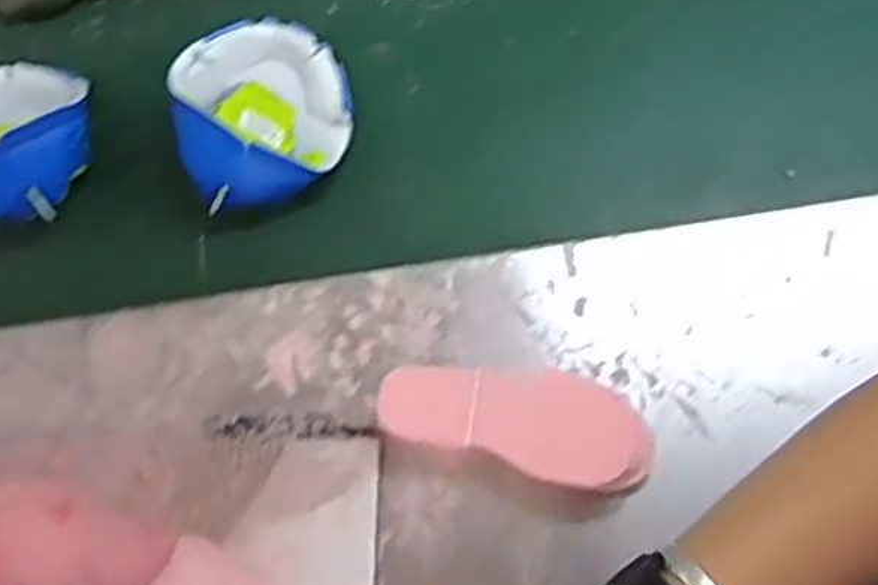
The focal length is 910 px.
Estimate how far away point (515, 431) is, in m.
0.563
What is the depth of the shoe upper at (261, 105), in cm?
69.0
